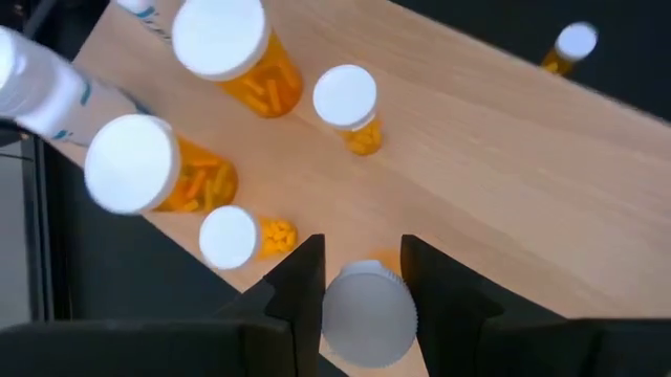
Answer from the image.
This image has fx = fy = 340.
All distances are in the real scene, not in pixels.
So how far is the point at column 218, row 66 from the point at column 426, row 320?
About 12.9 centimeters.
Does the point at column 426, row 320 appear deeper in the image than the point at column 622, row 245? Yes or no?
No.
For the point at column 218, row 66 and the point at column 546, row 136, which is farther from the camera?
The point at column 546, row 136.
So how far away from us is the point at column 79, row 237 in this picture?
About 41.2 centimeters.
Depth estimate for the point at column 303, row 239, please.
About 19.6 centimeters.
